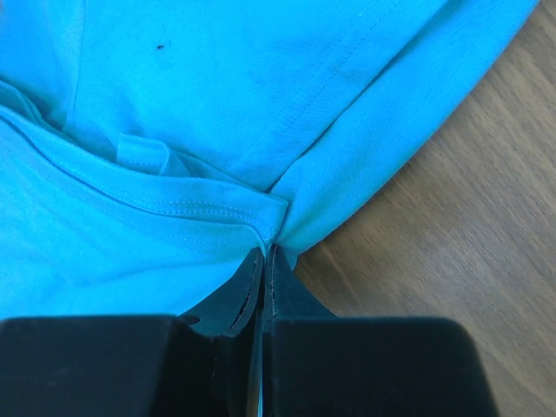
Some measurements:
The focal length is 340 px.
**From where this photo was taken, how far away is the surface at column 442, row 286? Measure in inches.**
5.8 in

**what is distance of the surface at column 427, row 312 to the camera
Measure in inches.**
6.0 in

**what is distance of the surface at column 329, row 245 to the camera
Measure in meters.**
0.158 m

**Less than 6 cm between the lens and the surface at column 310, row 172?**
no

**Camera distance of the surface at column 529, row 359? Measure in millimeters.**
144 mm

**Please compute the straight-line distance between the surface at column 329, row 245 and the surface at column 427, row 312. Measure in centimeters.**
5.2 cm

